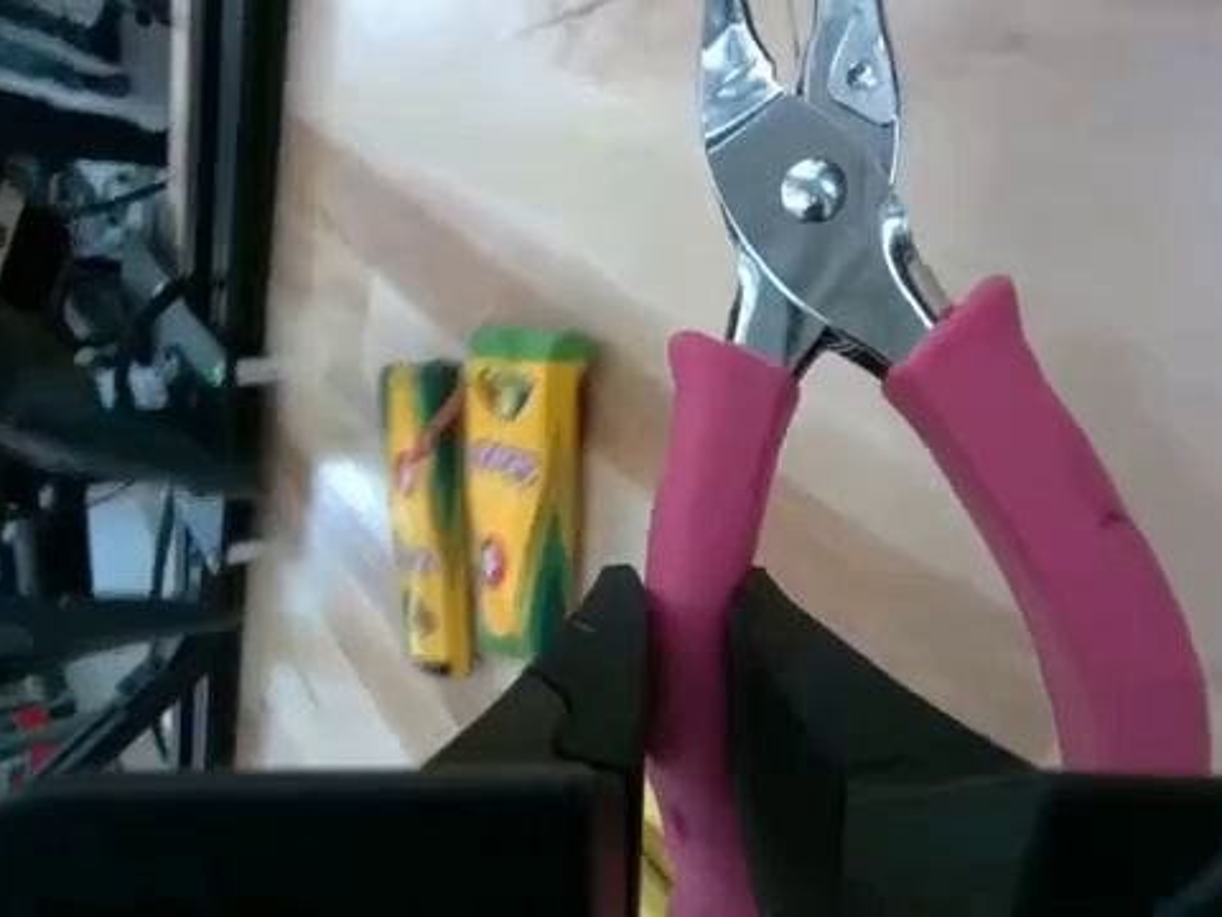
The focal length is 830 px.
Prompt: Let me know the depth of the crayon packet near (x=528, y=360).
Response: 21.7cm

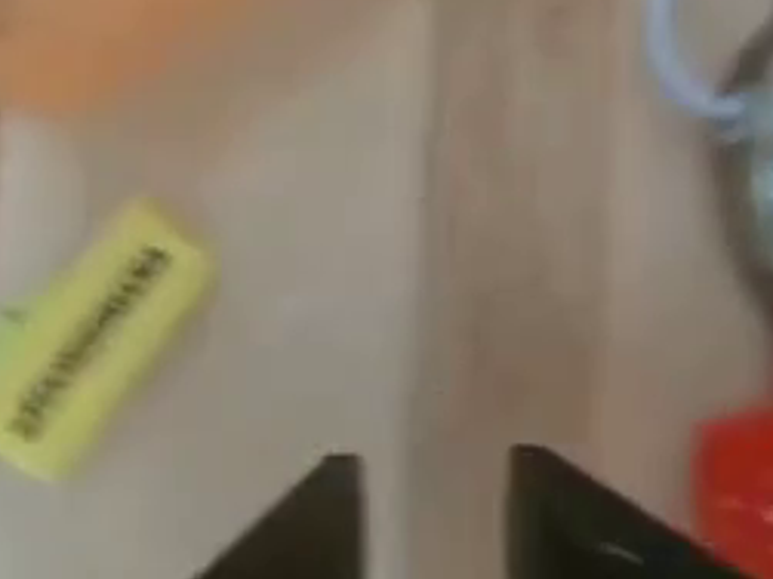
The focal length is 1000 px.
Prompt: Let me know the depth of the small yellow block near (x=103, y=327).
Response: 18.8cm

